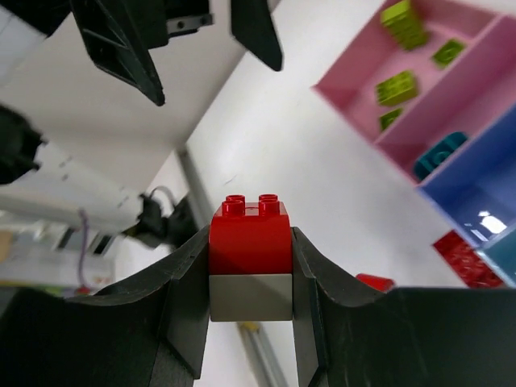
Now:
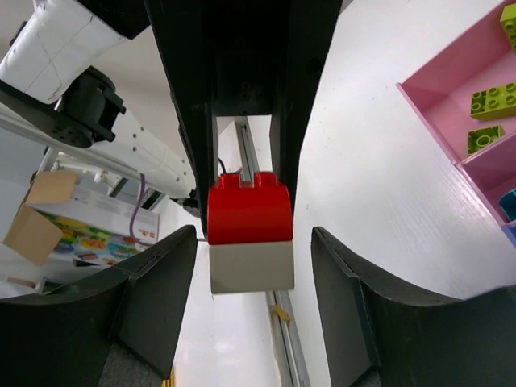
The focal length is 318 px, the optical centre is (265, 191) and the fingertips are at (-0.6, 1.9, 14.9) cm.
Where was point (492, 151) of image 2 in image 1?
[396, 127]
